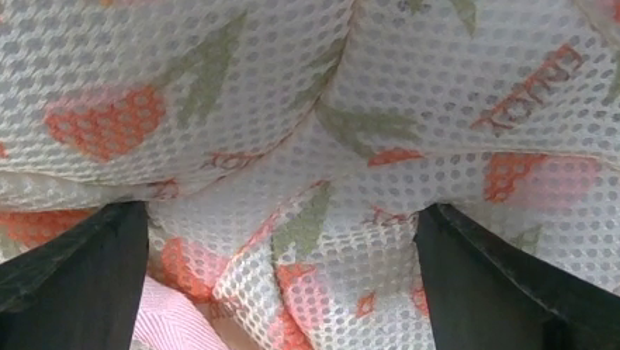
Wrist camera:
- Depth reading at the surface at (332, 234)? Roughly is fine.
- 14cm
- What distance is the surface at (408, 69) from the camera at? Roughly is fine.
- 12cm
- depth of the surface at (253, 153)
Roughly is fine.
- 13cm
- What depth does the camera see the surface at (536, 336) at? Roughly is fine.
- 8cm
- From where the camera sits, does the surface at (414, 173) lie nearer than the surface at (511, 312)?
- Nope
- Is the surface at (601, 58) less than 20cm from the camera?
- Yep
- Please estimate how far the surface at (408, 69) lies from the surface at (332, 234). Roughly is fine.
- 4cm
